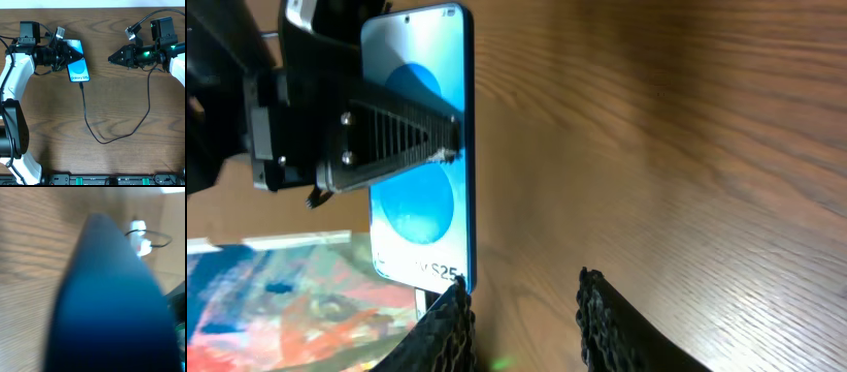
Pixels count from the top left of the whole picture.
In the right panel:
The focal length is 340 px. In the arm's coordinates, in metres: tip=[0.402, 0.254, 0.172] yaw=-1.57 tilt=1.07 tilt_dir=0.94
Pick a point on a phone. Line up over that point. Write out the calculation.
Phone: at (418, 216)
Spot straight below the gripper: (769, 265)
Error right in the picture ≈ -0.111 m
Error up in the picture ≈ 0.027 m
Picture right, in the arm's axes = (cos(yaw), sin(yaw)) = (cos(-1.57), sin(-1.57)) = (0.001, -1.000)
Picture up, in the arm's axes = (-sin(yaw), cos(yaw)) = (1.000, 0.001)
Move = error right × picture right + error up × picture up = -0.111 × (0.001, -1.000) + 0.027 × (1.000, 0.001) = (0.027, 0.111) m
Goal = tip + move = (0.402, 0.254) + (0.027, 0.111) = (0.429, 0.365) m
Distance to move = √(0.027² + 0.111²) = 0.114 m
Already lined up (within 0.02 m)? 0.114 ≥ 0.02, so no
